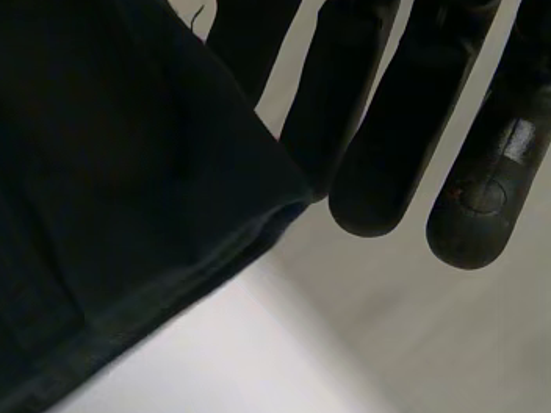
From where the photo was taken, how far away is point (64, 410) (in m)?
0.303

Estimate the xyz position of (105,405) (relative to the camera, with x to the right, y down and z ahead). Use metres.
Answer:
(-0.091, 0.107, 0.324)

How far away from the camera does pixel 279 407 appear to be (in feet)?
1.476

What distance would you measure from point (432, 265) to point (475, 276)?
0.038 m

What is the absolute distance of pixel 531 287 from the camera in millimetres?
525

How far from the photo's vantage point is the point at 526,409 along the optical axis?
1.728ft

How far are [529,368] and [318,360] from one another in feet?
0.606

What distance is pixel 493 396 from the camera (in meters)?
0.539

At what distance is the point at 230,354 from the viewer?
45.3 centimetres

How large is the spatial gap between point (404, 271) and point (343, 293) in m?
0.064

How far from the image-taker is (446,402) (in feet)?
1.826

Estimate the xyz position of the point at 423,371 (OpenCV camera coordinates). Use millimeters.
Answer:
(138, 154, 565)

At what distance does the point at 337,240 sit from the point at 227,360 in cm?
19.9

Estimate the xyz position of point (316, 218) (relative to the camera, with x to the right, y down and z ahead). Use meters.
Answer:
(0.041, 0.012, 0.607)

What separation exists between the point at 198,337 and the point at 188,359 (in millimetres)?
29

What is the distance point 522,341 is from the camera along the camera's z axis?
1.733 ft

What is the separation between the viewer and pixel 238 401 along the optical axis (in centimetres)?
41.7

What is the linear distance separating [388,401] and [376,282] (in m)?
0.115
